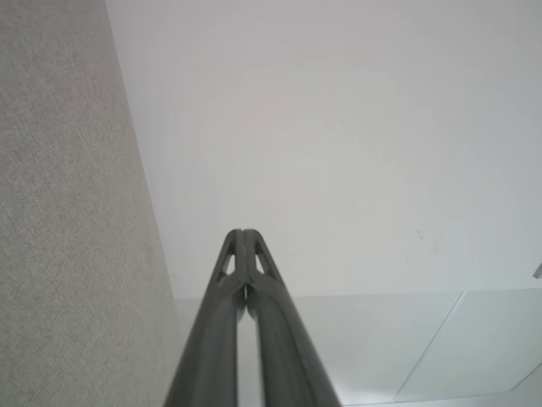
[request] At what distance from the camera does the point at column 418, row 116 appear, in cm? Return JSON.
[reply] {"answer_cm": 45.0}
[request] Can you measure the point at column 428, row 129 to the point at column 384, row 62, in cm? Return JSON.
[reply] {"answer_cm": 13.7}
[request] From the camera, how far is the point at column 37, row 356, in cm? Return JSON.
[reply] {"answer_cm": 17.6}
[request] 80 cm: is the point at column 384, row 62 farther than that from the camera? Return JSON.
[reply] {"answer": false}
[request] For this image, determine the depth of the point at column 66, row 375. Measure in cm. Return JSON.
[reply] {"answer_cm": 20.7}
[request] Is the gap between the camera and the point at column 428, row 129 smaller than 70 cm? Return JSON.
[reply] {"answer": true}
